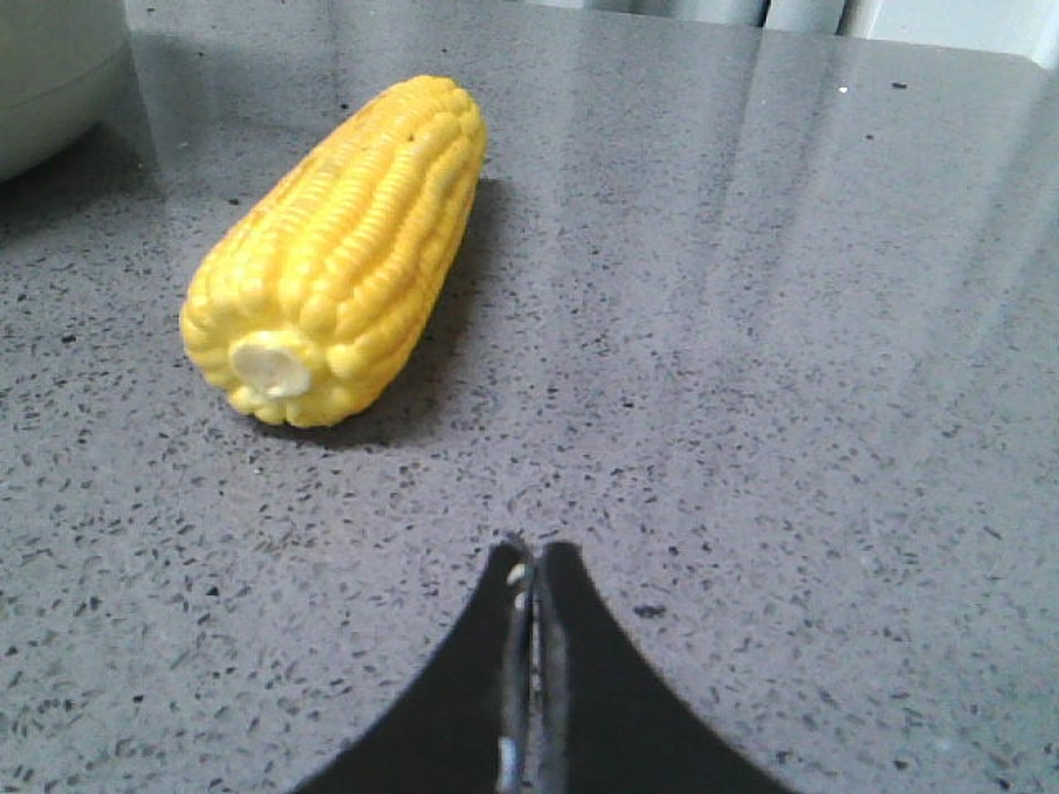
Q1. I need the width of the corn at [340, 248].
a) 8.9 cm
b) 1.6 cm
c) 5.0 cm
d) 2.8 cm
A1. c) 5.0 cm

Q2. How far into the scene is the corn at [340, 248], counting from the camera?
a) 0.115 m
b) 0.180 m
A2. b) 0.180 m

